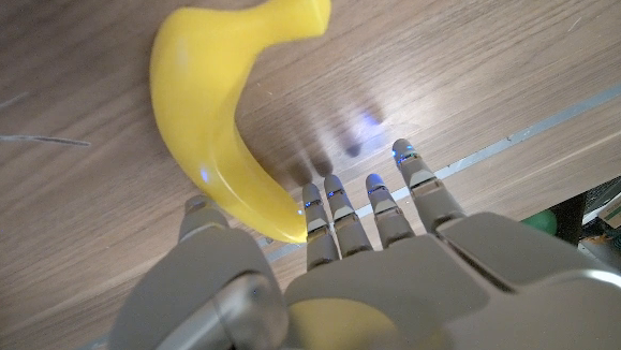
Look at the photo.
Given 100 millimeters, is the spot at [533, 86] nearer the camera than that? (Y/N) N
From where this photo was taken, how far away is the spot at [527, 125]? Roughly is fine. 245 millimeters
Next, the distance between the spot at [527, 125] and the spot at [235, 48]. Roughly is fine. 287 millimeters
